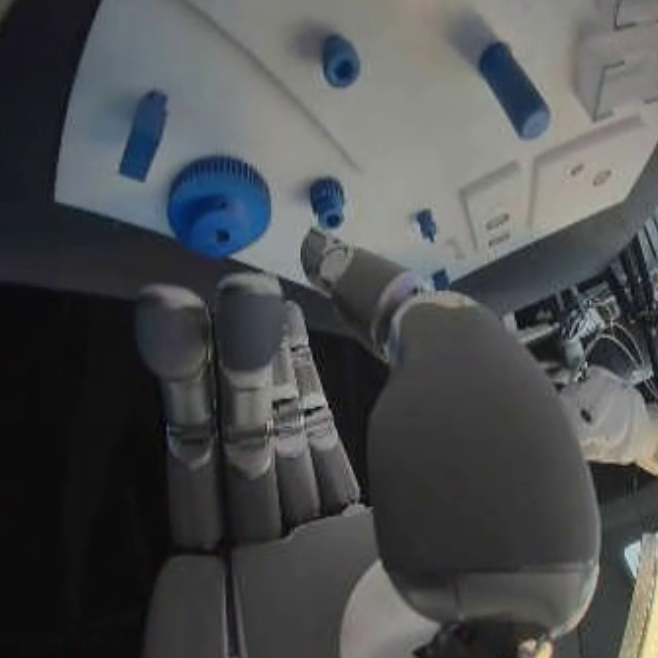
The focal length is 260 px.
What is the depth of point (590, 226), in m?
0.279
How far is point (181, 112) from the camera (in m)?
0.080
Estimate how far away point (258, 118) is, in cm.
9.9
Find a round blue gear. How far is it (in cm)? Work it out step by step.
Position in the image: (217, 201)
Endpoints: (219, 156), (219, 256)
Size in the image = 256 - 156 = 100 px
True size ≈ 4.7 cm
Depth = focal length * true size / size in the image = 260 * 4.7 / 100 = 12.2 cm
